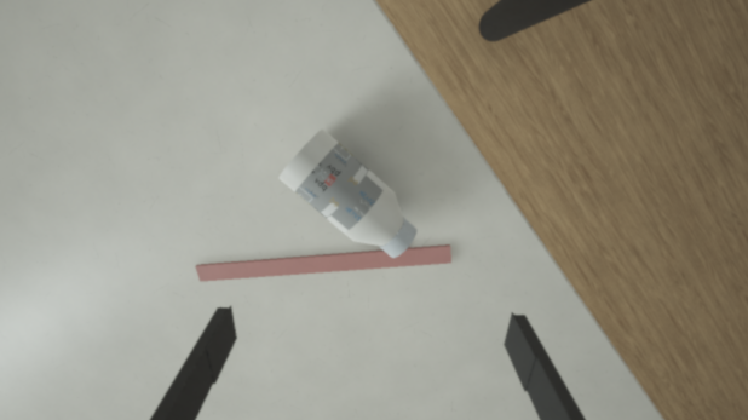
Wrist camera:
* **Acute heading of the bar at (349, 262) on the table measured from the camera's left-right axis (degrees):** 7
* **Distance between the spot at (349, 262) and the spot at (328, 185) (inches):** 4
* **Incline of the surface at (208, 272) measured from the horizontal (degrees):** 0
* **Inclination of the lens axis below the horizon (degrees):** 69
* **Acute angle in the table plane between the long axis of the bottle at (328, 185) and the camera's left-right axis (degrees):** 42
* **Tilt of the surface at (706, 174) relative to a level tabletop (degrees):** 0
